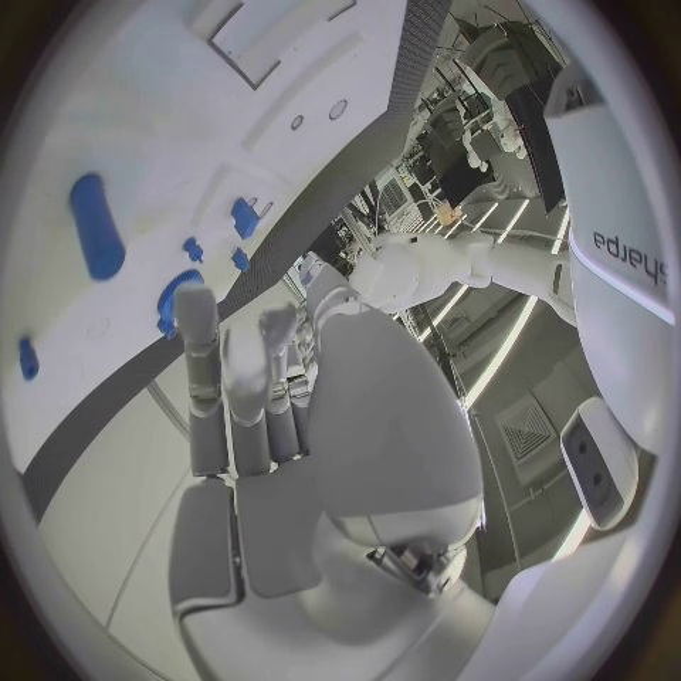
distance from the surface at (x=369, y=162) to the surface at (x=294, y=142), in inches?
about 12.7 inches
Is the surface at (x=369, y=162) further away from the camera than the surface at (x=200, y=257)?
yes
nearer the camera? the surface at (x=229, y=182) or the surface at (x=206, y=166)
the surface at (x=206, y=166)
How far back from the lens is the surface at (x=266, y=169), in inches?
about 5.9 inches
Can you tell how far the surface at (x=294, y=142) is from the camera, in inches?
about 5.7 inches
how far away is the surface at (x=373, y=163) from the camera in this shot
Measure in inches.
about 15.9 inches
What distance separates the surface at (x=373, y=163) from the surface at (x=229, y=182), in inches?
about 16.6 inches
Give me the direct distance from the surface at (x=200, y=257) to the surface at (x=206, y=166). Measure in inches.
about 2.9 inches
